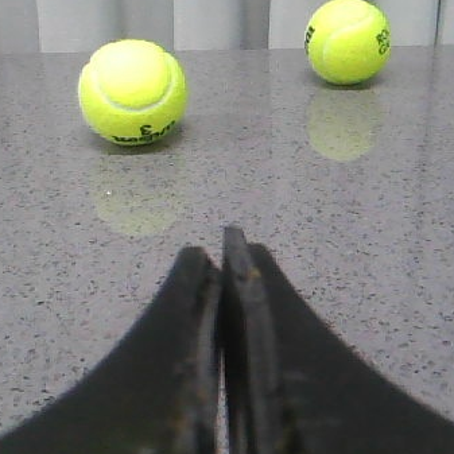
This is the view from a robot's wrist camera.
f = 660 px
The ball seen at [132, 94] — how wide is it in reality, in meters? approximately 0.068 meters
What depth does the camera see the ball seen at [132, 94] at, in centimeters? approximately 40.2 centimeters
